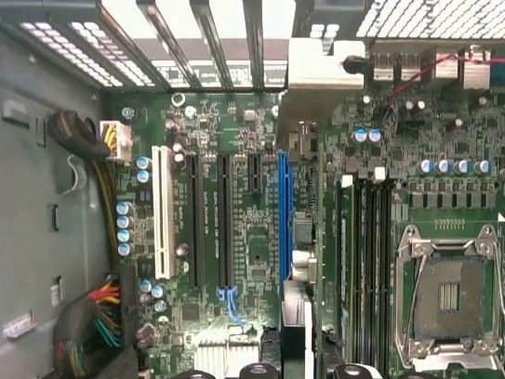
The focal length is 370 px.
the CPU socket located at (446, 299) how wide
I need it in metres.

about 0.079 metres

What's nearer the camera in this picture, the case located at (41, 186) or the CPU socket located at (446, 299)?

the case

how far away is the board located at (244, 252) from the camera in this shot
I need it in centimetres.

about 25.4 centimetres

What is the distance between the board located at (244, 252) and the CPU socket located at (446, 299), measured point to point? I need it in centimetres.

about 14.7 centimetres

